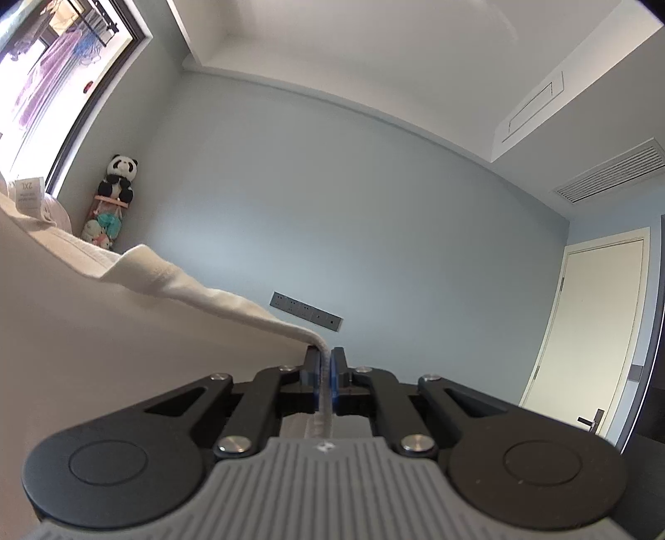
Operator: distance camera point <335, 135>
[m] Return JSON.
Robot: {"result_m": 1.87}
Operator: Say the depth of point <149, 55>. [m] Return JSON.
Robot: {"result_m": 1.43}
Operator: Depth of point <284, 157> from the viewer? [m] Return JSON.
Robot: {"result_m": 1.84}
